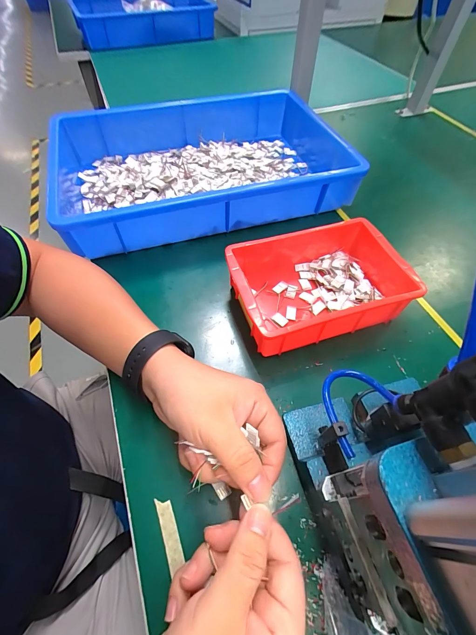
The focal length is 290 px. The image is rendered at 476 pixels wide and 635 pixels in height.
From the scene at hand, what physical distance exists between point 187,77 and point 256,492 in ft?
2.709

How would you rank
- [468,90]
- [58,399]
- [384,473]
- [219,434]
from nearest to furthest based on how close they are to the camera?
[384,473], [219,434], [58,399], [468,90]

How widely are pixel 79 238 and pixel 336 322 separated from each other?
0.313 m

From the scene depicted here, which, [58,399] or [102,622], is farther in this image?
[58,399]

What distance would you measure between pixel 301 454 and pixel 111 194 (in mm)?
417

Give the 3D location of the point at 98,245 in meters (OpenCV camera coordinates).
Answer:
(-0.177, -0.091, 0.372)

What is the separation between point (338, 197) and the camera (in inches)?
17.34

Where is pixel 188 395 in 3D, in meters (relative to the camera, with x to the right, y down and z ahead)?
(-0.038, 0.061, 0.228)

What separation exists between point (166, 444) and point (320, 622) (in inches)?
7.00

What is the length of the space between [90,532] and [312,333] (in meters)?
0.424

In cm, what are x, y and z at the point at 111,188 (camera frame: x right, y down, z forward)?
(-18.9, -19.3, 43.7)

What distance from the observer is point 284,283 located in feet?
1.256

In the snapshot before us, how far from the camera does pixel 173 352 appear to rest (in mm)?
259

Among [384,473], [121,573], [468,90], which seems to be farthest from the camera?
[468,90]

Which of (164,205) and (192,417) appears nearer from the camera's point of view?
(192,417)

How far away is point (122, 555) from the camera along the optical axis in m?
0.420

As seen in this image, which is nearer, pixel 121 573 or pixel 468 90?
pixel 121 573

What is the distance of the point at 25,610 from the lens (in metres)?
0.311

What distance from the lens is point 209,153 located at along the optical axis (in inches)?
19.78

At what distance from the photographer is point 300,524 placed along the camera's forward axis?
24.8 cm

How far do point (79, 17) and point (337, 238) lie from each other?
83.3 cm

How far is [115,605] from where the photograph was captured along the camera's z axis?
0.369 metres

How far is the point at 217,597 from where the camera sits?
6.40 inches
